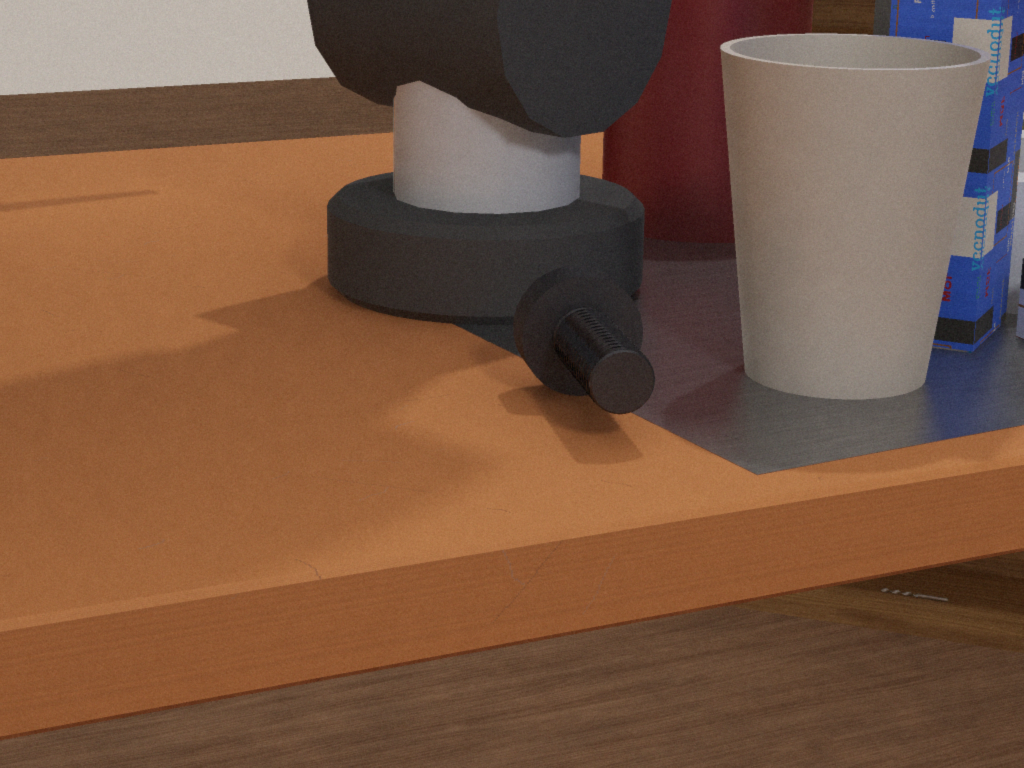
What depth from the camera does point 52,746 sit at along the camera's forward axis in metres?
1.77

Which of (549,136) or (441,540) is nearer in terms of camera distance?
(441,540)

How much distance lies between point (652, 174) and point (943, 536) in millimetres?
298

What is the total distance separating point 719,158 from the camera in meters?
0.84

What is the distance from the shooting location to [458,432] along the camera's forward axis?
0.61m

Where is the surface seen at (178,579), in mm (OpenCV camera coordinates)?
(-80, 47, 495)

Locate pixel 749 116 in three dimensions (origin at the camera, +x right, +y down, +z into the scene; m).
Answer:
(0.072, -0.081, 0.625)

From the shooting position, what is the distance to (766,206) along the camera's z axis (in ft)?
2.07

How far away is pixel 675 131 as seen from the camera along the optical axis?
2.744 feet

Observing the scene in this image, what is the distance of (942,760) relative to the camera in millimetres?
1769

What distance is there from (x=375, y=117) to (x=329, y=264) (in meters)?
4.16

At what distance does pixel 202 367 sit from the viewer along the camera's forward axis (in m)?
0.67

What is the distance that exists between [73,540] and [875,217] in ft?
0.84

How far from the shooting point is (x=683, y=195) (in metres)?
0.84

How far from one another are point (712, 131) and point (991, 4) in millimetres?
188

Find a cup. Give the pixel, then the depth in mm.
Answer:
(846, 202), 617 mm

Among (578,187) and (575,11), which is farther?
(578,187)

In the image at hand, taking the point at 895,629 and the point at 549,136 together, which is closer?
the point at 549,136
